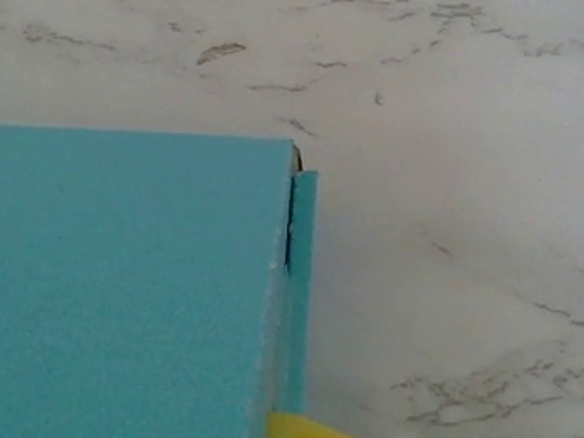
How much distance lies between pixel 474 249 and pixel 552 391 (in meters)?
0.039

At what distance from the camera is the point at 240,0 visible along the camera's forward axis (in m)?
0.199

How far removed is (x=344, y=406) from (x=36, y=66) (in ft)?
0.438

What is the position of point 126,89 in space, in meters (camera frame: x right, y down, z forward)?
(-0.049, -0.038, 0.192)

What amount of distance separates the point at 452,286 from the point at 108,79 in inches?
4.50

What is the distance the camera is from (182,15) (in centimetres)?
19.8

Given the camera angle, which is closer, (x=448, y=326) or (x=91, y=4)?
(x=448, y=326)

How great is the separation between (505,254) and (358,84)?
0.062m

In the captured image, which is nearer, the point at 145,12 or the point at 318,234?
the point at 318,234

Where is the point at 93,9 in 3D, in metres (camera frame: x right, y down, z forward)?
(-0.062, -0.066, 0.200)

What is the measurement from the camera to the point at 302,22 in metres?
0.196

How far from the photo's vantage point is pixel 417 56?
7.54 inches

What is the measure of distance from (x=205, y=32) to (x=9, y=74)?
6.2 centimetres

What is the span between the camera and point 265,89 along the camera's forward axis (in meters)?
0.190

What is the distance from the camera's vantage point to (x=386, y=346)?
16.9 centimetres

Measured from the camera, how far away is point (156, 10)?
0.199 meters

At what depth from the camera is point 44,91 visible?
19.3 centimetres

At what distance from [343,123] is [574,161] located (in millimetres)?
63

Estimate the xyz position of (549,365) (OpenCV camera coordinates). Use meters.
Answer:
(0.063, 0.036, 0.167)

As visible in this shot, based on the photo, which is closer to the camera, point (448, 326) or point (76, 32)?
point (448, 326)

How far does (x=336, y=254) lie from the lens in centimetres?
17.6
